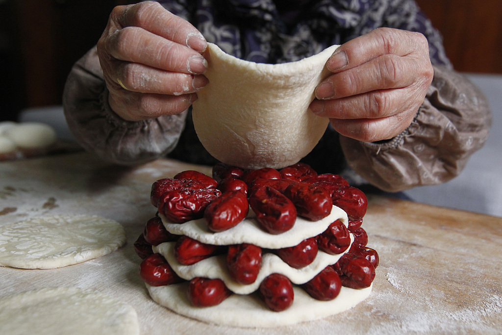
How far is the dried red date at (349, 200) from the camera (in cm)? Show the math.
Endpoints: (332, 202), (367, 202)
Actual span ≈ 2.6 cm
Span in pixels = 367 - 332 = 35 px
Focal length ≈ 580 px
Depth = focal length · actual span / span in pixels = 580 · 2.6 / 35 = 43.1 cm
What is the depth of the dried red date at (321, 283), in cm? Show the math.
Endpoints: (310, 296), (338, 275)
Actual span ≈ 2.4 cm
Span in pixels = √((338 - 310)² + (296 - 275)²) = 35 px
Depth = focal length · actual span / span in pixels = 580 · 2.4 / 35 = 39.8 cm
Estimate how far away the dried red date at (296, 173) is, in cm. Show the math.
Endpoints: (281, 178), (310, 166)
Actual span ≈ 2.5 cm
Span in pixels = √((310 - 281)² + (178 - 166)²) = 31 px
Depth = focal length · actual span / span in pixels = 580 · 2.5 / 31 = 46.8 cm
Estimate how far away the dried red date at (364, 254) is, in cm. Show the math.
Endpoints: (351, 245), (378, 261)
Actual span ≈ 2.4 cm
Span in pixels = √((378 - 351)² + (261 - 245)²) = 31 px
Depth = focal length · actual span / span in pixels = 580 · 2.4 / 31 = 44.9 cm
